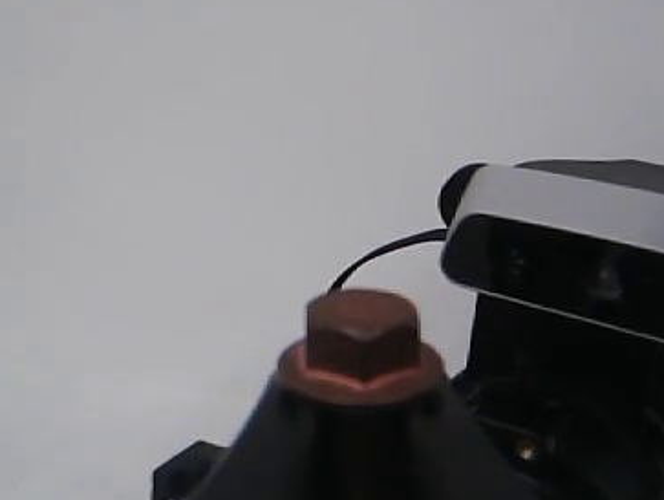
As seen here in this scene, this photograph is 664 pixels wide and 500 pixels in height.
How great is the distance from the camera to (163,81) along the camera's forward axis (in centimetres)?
67.5

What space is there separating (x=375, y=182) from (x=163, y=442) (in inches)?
9.41

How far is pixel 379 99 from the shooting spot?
64.1 centimetres

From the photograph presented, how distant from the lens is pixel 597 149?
2.003ft

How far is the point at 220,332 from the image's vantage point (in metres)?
0.72

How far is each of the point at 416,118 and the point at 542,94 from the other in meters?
0.09

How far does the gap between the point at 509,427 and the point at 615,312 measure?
0.04m

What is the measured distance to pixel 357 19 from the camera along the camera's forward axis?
629 millimetres

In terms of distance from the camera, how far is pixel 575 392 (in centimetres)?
21.6

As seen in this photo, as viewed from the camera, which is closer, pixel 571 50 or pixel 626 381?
pixel 626 381

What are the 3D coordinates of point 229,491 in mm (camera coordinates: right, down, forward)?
(-10, 23, 87)

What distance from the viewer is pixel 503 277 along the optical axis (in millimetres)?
205

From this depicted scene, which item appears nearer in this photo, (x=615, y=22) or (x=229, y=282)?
(x=615, y=22)

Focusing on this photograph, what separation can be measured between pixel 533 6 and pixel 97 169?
0.35 metres

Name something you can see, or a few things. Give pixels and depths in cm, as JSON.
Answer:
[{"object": "copper bolt", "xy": [361, 337], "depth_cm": 10.3}]

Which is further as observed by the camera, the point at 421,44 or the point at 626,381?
the point at 421,44

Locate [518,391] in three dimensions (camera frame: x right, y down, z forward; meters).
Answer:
(0.044, 0.033, 0.216)

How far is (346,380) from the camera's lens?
0.338 ft
